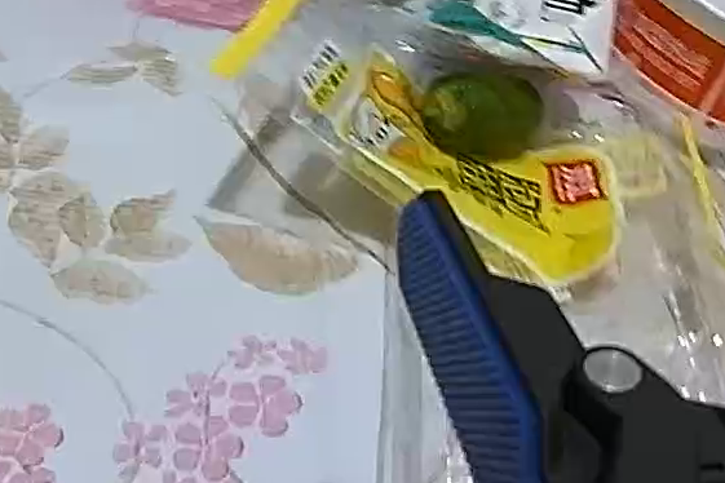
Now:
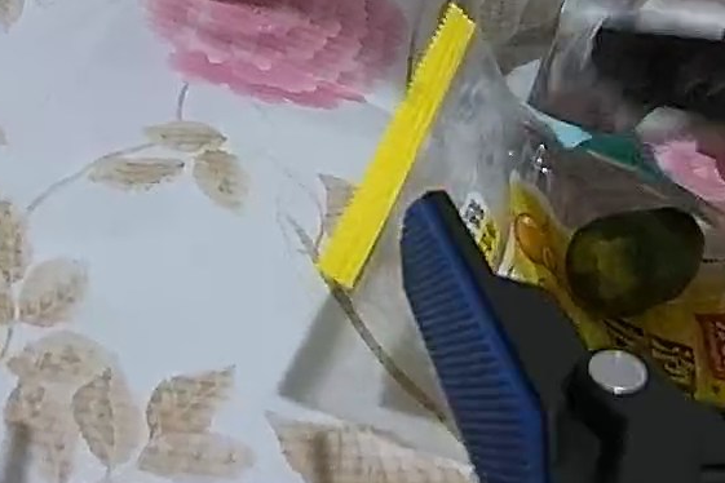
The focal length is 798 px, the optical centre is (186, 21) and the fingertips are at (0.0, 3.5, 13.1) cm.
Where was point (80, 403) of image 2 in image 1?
[63, 214]
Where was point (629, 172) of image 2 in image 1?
[461, 40]
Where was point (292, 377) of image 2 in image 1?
[217, 195]
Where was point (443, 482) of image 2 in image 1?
[329, 259]
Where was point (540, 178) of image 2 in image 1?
[401, 53]
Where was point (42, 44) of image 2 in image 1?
out of view
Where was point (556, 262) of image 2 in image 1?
[411, 110]
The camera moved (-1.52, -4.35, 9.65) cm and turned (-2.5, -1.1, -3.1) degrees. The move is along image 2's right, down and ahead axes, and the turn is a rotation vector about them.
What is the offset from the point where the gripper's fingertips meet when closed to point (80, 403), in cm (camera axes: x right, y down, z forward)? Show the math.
Same point in image 1: (63, 214)
Lens distortion: too large to triangulate
Depth ≈ 18.7 cm
Right of the camera ≈ -2.7 cm
Down from the camera ≈ 9.8 cm
From the fingertips = (right, down, depth) − fingertips = (-2.7, 9.8, 18.7) − (0.0, 3.5, 13.1) = (-2.7, 6.3, 5.6) cm
Would closing now pinch that exact spot? no
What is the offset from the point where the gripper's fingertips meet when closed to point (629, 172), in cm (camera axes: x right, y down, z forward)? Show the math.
Same point in image 1: (461, 40)
Lens distortion: too large to triangulate
Depth ≈ 20.4 cm
Right of the camera ≈ 12.9 cm
Down from the camera ≈ 4.4 cm
From the fingertips = (right, down, depth) − fingertips = (12.9, 4.4, 20.4) − (0.0, 3.5, 13.1) = (12.9, 0.9, 7.3) cm
Would closing now pinch that exact spot? no
